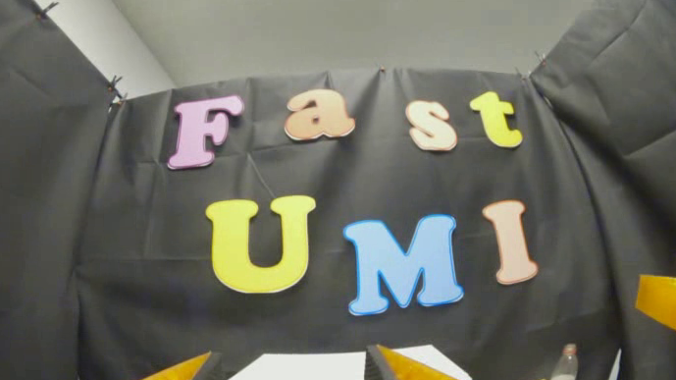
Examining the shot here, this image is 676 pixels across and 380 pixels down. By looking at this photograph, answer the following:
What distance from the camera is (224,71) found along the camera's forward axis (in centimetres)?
257.7

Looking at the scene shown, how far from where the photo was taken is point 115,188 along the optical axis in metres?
0.935

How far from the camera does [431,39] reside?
91.18 inches

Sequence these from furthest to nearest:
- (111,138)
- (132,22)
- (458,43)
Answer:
(458,43) > (132,22) > (111,138)

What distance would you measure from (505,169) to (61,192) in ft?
5.364

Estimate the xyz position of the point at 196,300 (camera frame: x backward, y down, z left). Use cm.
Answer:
(-83.5, 38.6, 42.8)

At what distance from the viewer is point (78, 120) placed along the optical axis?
0.871 meters

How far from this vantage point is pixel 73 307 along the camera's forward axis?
66.8 cm

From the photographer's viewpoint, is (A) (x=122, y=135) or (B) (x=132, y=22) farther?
(B) (x=132, y=22)

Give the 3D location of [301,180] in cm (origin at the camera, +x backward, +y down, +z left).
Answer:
(-105.6, -3.8, 12.2)

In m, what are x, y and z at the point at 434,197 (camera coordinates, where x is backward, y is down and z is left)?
(-1.052, 0.026, -0.335)

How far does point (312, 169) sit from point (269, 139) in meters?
0.223

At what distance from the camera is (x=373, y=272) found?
935 millimetres

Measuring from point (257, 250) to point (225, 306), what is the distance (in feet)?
0.741

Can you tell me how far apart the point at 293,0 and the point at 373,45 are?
823 millimetres

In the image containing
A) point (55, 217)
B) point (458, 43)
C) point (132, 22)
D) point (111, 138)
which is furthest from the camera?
point (458, 43)

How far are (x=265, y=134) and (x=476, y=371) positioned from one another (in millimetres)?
1214

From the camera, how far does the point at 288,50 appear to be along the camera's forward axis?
2.474 meters

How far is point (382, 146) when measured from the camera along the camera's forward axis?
112.1 cm

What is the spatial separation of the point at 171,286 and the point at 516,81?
1.850m

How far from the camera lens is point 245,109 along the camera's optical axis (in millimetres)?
1214

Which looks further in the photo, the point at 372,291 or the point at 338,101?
the point at 338,101
